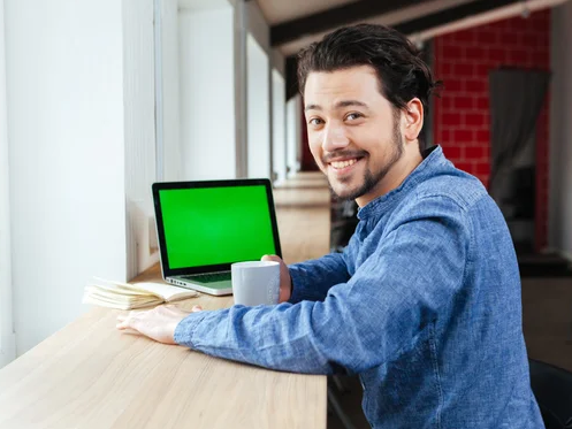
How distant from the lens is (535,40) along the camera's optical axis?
847cm

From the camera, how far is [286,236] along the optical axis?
132 inches

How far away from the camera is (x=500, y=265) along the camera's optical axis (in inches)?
48.8

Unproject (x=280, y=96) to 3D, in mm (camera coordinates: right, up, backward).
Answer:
(-63, 1297, -8004)

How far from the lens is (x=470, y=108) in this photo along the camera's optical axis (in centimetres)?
836

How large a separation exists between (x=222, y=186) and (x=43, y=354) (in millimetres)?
962

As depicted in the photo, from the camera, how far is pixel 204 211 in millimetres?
2189

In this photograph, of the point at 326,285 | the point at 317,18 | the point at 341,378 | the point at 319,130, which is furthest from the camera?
the point at 317,18

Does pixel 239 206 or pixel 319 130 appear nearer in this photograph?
pixel 319 130

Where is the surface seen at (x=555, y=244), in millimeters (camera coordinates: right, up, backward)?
(3231, -359, -8740)

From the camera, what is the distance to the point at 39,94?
194cm

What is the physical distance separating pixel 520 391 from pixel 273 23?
504 centimetres

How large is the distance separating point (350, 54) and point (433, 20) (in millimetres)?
5686

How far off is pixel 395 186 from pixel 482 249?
0.30m

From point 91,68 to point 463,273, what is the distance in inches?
47.6

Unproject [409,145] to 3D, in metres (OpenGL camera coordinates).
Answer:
(0.25, 0.14, -1.46)

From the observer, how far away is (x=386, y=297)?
3.58 feet

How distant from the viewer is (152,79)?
2383 mm

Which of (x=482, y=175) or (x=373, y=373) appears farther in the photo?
(x=482, y=175)

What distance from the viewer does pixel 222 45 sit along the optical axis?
375cm

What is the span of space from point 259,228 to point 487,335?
1.17 meters

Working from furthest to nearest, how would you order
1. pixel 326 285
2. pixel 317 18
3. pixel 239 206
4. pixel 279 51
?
pixel 279 51
pixel 317 18
pixel 239 206
pixel 326 285
